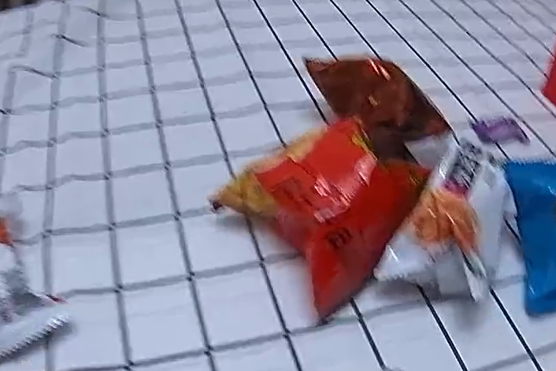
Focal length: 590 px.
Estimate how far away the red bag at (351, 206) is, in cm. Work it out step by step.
Physical span: about 7.3 cm
Endpoints: (291, 244), (418, 165)
Apparent span = sqrt((418 - 291)^2 + (244 - 165)^2) = 150 px
Depth = focal length * physical span / apparent span = 590 * 7.3 / 150 = 28.7 cm
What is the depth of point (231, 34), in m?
0.468
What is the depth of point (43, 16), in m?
0.462
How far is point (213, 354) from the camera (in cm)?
25.8
